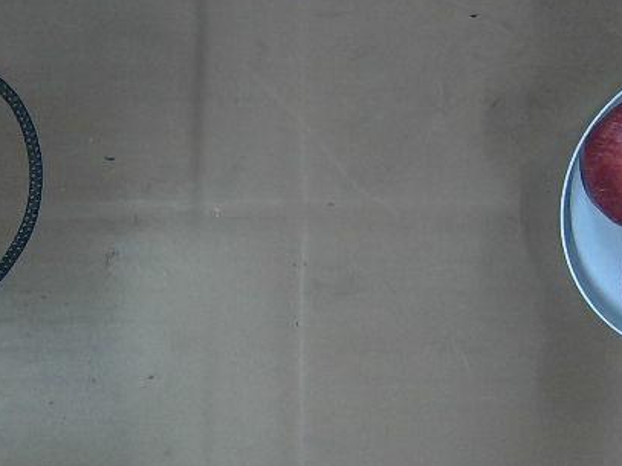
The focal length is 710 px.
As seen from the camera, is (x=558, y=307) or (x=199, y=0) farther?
(x=558, y=307)

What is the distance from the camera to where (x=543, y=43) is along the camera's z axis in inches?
17.28

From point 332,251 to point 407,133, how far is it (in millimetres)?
86

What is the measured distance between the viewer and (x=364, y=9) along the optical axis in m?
0.432

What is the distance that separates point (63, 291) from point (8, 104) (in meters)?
0.119

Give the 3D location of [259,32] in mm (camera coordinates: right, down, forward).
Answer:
(-31, -120, 431)

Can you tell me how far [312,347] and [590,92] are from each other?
23.3 centimetres

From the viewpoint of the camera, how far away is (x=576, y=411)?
18.23 inches

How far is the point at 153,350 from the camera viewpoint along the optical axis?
447mm

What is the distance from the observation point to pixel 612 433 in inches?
18.33

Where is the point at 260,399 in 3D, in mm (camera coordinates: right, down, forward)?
(-32, 107, 453)

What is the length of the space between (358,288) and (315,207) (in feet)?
0.190

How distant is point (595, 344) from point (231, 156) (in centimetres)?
26.1

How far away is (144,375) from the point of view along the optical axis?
44.8 centimetres

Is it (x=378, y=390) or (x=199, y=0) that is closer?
(x=199, y=0)

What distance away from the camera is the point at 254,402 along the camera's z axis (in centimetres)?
45.3

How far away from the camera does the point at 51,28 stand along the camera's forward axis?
425 mm

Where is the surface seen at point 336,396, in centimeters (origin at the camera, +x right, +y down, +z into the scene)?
(1.7, 10.6, 45.5)

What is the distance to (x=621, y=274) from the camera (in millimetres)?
446

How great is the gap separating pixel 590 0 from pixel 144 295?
327mm
